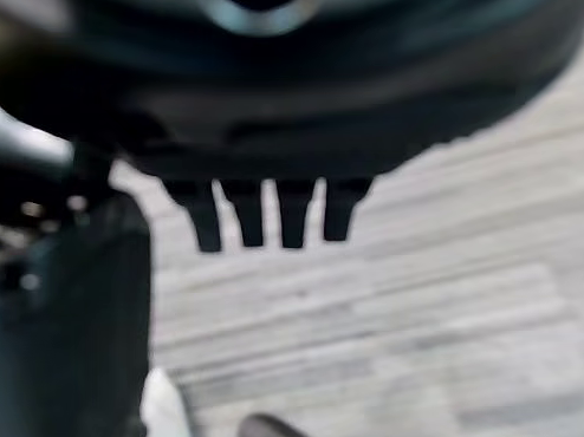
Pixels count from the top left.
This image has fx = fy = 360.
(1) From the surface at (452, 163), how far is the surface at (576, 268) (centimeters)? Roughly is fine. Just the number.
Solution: 26
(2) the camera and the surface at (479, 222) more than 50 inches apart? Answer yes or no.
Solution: no
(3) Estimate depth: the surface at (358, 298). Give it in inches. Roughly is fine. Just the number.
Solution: 24
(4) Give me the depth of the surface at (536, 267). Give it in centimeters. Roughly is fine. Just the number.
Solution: 56
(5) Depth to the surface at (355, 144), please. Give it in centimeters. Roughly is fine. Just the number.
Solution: 7
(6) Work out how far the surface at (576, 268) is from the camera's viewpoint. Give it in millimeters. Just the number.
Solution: 550
